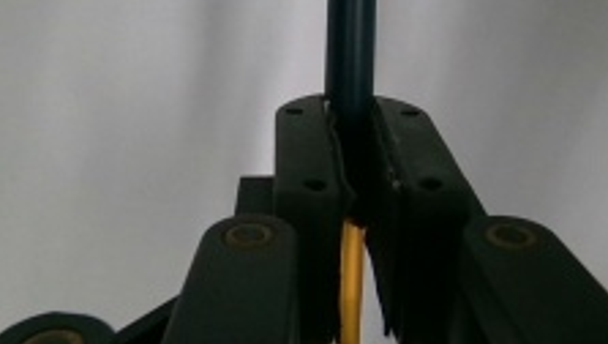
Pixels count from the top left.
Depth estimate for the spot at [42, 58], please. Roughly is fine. 133 mm
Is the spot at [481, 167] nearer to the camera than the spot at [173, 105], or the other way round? the spot at [173, 105]
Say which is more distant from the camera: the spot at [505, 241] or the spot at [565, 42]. the spot at [565, 42]
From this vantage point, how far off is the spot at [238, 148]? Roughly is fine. 149 mm
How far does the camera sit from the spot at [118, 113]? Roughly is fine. 140 mm
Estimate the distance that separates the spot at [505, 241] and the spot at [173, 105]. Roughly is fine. 93 mm
